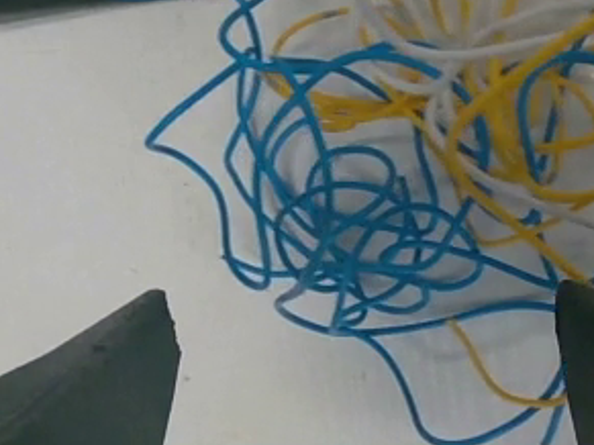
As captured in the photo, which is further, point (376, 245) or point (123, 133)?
point (123, 133)

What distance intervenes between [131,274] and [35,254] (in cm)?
3.9

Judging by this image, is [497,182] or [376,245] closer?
[497,182]

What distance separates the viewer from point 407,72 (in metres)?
0.199

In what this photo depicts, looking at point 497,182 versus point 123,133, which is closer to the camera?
point 497,182

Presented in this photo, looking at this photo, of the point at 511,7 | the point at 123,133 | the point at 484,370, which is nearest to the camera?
the point at 511,7

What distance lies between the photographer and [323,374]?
227 millimetres

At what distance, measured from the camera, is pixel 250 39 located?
22.0 centimetres

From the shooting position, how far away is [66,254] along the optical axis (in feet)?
0.867

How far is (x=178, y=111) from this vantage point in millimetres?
235

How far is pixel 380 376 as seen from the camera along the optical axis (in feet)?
0.717

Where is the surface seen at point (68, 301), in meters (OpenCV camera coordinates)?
(-0.074, 0.026, 0.267)

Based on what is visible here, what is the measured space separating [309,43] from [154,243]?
0.261ft

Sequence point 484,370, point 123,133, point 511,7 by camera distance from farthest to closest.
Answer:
point 123,133
point 484,370
point 511,7

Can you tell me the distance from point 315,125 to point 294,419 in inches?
3.40

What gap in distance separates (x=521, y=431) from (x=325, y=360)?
0.058 metres

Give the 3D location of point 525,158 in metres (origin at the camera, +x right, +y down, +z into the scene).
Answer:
(0.055, -0.015, 0.185)

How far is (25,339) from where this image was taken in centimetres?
28.0

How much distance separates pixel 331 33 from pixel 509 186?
6.4cm

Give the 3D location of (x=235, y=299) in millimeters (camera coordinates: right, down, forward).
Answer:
(-17, 23, 237)

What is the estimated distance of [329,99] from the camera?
0.688 ft

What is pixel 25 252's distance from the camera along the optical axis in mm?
273

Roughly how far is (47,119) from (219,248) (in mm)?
73
